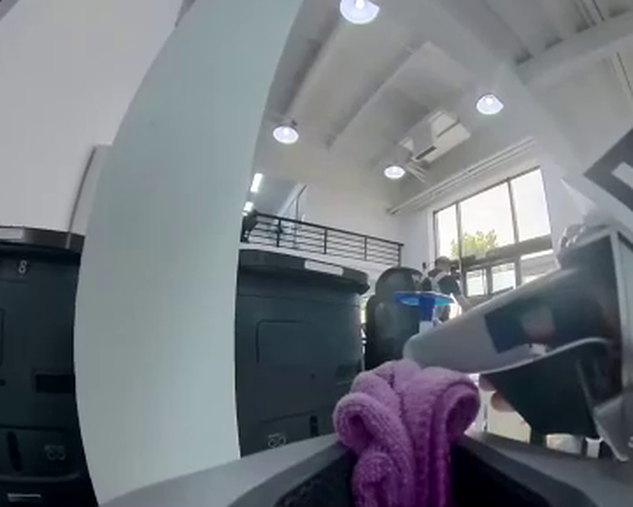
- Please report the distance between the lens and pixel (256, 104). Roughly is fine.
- The depth is 45 cm.
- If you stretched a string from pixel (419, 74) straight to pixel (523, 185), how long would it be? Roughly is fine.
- That's roughly 303 cm.
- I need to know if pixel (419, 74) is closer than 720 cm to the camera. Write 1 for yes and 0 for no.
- 1
